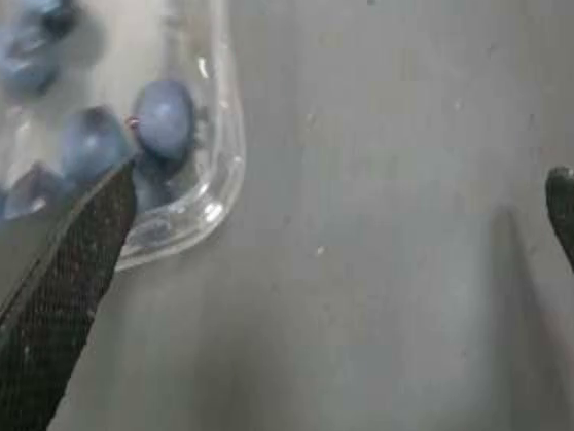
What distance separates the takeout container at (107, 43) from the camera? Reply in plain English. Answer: The z-distance from the camera to the takeout container at (107, 43) is 186mm.
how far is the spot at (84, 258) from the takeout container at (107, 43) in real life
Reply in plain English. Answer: The spot at (84, 258) lies at a distance from the takeout container at (107, 43) of about 106mm.
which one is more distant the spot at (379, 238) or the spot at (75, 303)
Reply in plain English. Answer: Out of the spot at (379, 238) and the spot at (75, 303), the one further from the camera is the spot at (379, 238).
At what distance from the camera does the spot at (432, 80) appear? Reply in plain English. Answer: By my estimate, the spot at (432, 80) is 154mm from the camera.
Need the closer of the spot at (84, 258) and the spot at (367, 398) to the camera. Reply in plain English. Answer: Checking the spot at (84, 258) against the spot at (367, 398), the one with less depth is the spot at (84, 258).
